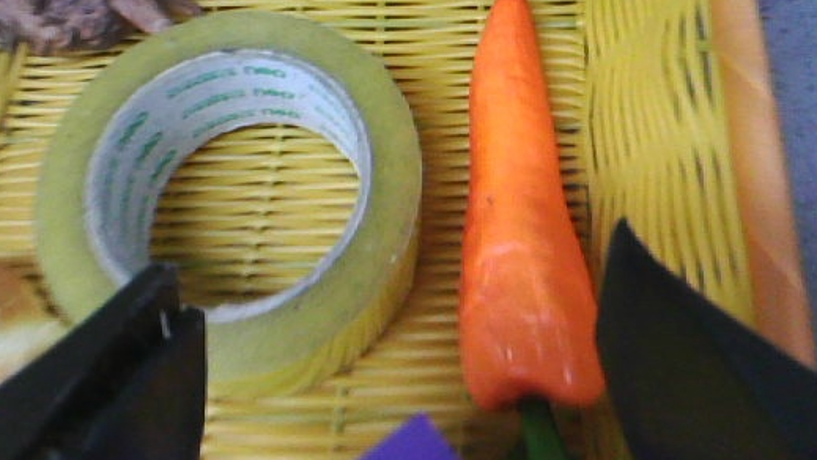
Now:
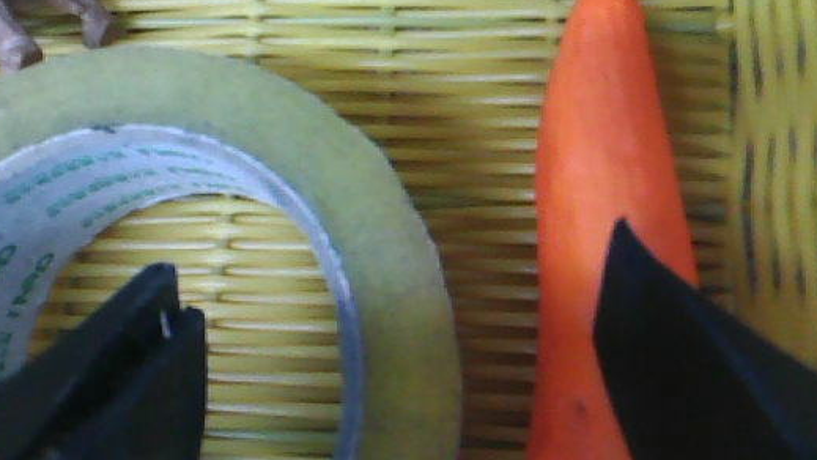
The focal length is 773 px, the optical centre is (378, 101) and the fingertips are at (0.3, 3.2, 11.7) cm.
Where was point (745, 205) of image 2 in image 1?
[591, 121]
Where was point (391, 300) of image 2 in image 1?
[385, 131]
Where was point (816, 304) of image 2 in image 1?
[623, 166]
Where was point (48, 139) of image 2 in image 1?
[198, 57]
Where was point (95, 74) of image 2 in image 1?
[223, 24]
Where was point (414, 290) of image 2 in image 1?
[398, 126]
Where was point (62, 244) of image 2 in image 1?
[181, 146]
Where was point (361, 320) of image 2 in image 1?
[369, 141]
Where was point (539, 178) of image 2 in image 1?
[467, 98]
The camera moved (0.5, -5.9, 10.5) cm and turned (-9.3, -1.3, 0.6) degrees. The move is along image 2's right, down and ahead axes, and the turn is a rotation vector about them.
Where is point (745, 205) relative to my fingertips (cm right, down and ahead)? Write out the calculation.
Same point in image 1: (591, 121)
Lens distortion: small
Corrected for the turn = (591, 121) rotated by (9.3, 1.3, -0.6) degrees = (612, -8)
Disparity in y = -8 - 205 = -213 px
Pixels from centre = -8 - 101 = -109 px
Depth = (focal length * move down - pixels from centre * move ahead) / disparity = (773 * (-5.9) - (-109) * 10.5) / (-213) = (-4560.7 - (-1144.5)) / (-213) = -3416.2 / (-213) = 16.0 cm
Right of the camera = (x - centre x) * depth / focal length = (745 - 378) * 16.0 / 773 = 7.6 cm
Down from the camera = (y - centre y) * depth / focal length = (205 - 101) * 16.0 / 773 = 2.2 cm
From the fingertips = (right, down, depth) - fingertips = (7.6, 2.2, 16.0) - (0.3, 3.2, 11.7) = (7.3, -1.0, 4.3) cm
Between the fingers? no
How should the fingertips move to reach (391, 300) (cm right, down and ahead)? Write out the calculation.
Same point in image 1: (385, 131)
Lens distortion: small
Corrected for the turn = (385, 131) rotated by (9.3, 1.3, -0.6) degrees = (402, 5)
Disparity in y = 5 - 300 = -295 px
Pixels from centre = 5 - 101 = -96 px
Depth = (focal length * move down - pixels from centre * move ahead) / disparity = (773 * (-5.9) - (-96) * 10.5) / (-295) = (-4560.7 - (-1008)) / (-295) = -3552.7 / (-295) = 12.0 cm
Right of the camera = (x - centre x) * depth / focal length = (391 - 378) * 12.0 / 773 = 0.2 cm
Down from the camera = (y - centre y) * depth / focal length = (300 - 101) * 12.0 / 773 = 3.1 cm
From the fingertips = (right, down, depth) - fingertips = (0.2, 3.1, 12.0) - (0.3, 3.2, 11.7) = (-0.1, -0.1, 0.3) cm
Between the fingers? yes
